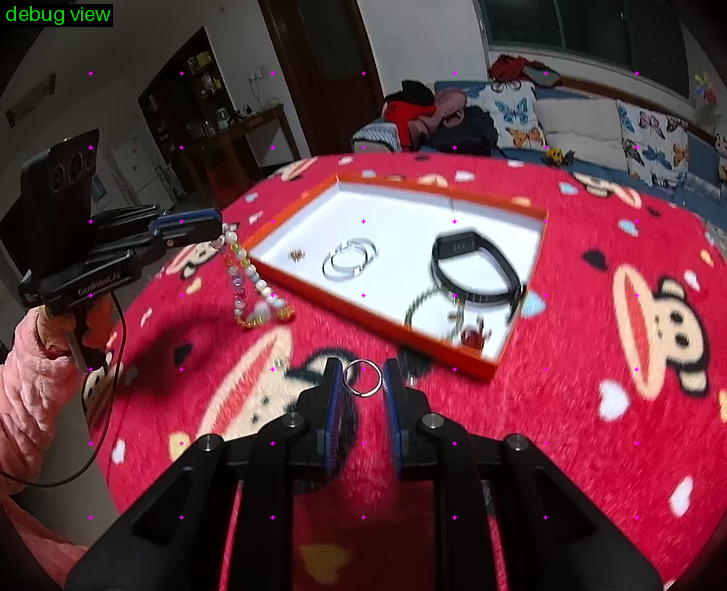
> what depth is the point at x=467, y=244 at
247 millimetres
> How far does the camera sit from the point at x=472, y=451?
64 millimetres
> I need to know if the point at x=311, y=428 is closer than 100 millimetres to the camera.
Yes
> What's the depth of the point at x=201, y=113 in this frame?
2639 millimetres
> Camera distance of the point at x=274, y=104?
2061 millimetres
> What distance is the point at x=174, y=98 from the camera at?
2502 millimetres
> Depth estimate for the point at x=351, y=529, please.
123 millimetres
